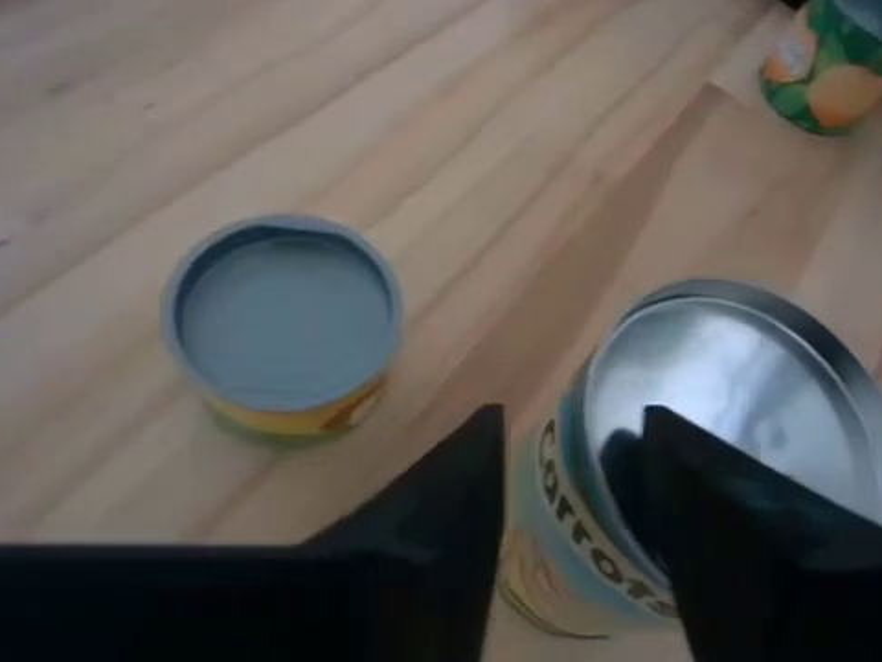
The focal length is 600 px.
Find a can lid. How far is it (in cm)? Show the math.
Position in the image: (282, 306)
Edges: (162, 313), (401, 313)
Size in pixels = 401 - 162 = 239 px
Real size ~ 6.1 cm
Depth = focal length * real size / size in pixels = 600 * 6.1 / 239 = 15.3 cm
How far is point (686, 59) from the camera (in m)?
0.309
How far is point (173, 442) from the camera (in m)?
0.171
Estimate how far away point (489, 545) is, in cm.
8.6
